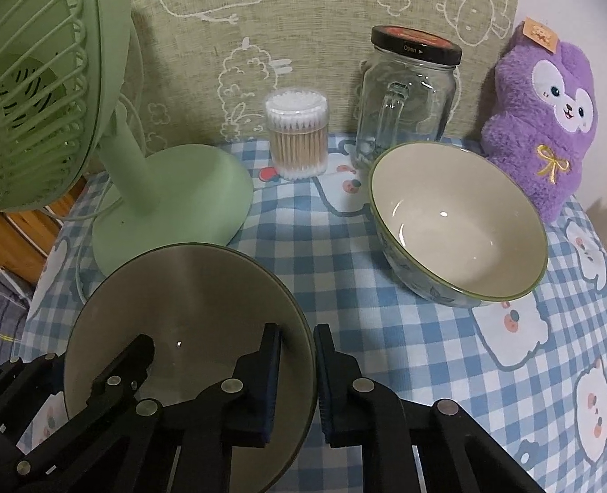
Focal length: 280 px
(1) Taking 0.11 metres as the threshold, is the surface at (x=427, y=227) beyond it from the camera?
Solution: yep
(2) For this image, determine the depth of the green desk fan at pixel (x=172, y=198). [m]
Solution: 0.220 metres
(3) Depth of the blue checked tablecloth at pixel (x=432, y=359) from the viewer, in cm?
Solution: 15.7 centimetres
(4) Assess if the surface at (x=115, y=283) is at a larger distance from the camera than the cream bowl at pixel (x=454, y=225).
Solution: nope
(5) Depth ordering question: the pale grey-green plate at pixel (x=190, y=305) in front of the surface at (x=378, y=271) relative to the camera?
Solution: yep
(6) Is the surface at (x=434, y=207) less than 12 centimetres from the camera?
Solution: nope
